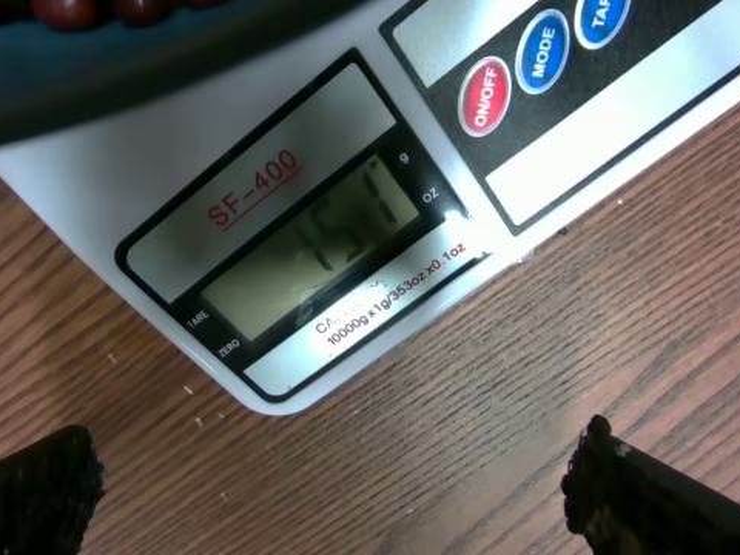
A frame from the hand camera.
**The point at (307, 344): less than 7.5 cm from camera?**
no

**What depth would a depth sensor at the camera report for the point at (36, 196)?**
about 10.1 cm

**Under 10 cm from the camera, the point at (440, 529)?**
no

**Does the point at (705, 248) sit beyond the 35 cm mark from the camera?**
no

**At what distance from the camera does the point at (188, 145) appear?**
about 10.1 cm

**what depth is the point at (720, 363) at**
about 15.4 cm

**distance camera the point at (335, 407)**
about 14.7 cm

